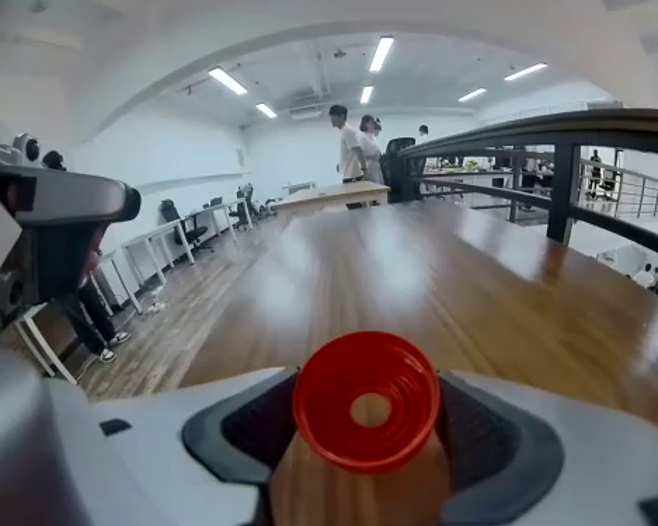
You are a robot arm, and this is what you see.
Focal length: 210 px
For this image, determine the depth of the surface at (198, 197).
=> approximately 440.5 cm
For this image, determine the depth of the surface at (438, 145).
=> approximately 93.6 cm
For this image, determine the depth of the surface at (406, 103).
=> approximately 503.1 cm
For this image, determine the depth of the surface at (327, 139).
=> approximately 589.8 cm
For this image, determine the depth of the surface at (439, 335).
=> approximately 17.4 cm
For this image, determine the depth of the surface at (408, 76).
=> approximately 446.6 cm
